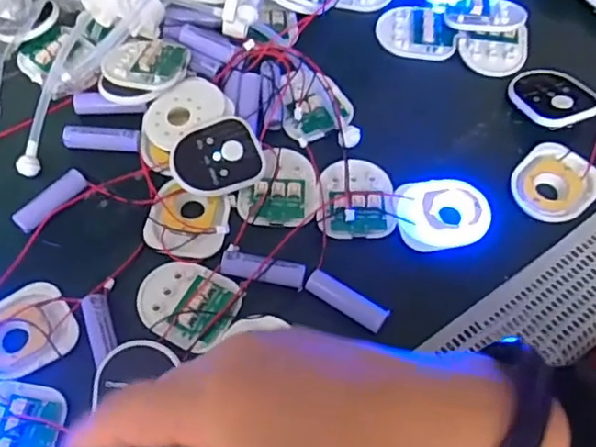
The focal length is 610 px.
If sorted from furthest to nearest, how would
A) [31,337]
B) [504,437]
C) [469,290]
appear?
[469,290]
[31,337]
[504,437]

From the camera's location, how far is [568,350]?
13.73 inches

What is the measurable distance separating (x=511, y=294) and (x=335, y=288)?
0.348 ft

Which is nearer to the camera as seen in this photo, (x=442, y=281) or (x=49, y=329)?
(x=49, y=329)

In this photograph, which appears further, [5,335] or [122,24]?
[122,24]

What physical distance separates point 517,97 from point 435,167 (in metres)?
0.081

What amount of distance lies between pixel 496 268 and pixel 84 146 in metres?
0.275

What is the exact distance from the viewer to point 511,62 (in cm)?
45.5

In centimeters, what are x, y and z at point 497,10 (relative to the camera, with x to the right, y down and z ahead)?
(14.4, -15.3, 46.1)

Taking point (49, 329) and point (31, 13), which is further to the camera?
point (31, 13)

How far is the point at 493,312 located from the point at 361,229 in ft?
0.303

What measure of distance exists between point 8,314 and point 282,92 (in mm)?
223

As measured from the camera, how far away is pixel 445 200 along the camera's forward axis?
389 mm

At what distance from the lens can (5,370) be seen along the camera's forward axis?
1.063 ft

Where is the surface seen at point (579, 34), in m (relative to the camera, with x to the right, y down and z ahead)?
(0.214, -0.143, 0.488)

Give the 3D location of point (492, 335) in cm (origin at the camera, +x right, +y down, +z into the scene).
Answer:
(11.2, 6.5, 35.0)

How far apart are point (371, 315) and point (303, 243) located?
64 millimetres

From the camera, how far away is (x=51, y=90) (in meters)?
0.407

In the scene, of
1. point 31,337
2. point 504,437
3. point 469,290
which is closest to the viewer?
point 504,437

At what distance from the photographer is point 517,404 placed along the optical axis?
185 millimetres

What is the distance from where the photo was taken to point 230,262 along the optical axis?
1.167 ft

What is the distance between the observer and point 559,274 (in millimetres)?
373

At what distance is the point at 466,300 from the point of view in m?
0.364
